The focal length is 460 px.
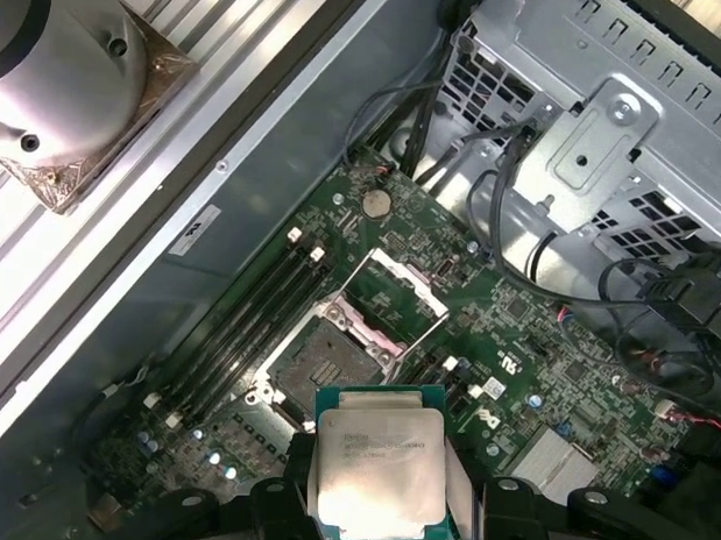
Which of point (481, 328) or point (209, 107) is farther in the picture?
point (209, 107)

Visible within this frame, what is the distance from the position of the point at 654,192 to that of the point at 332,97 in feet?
0.606

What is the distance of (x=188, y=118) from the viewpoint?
14.22 inches

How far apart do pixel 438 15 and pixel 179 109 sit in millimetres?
207

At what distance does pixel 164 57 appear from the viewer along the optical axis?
0.352 meters

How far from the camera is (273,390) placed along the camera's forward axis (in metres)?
0.314

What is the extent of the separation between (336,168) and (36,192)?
0.757 feet

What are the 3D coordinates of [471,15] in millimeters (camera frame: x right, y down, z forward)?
(62, -143, 259)

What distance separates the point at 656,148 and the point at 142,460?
37.6 cm

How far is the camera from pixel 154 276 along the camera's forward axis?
0.705 feet

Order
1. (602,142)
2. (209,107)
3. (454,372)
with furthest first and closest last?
(209,107) > (454,372) > (602,142)

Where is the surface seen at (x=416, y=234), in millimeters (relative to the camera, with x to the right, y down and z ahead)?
(39, -25, 328)

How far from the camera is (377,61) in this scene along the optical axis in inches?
9.99

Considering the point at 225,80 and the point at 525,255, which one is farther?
the point at 225,80

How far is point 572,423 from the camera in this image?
317 millimetres

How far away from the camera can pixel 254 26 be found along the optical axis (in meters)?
0.368

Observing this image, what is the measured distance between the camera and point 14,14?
0.252 metres

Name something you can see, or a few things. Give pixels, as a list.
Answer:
- cpu cover (409, 279)
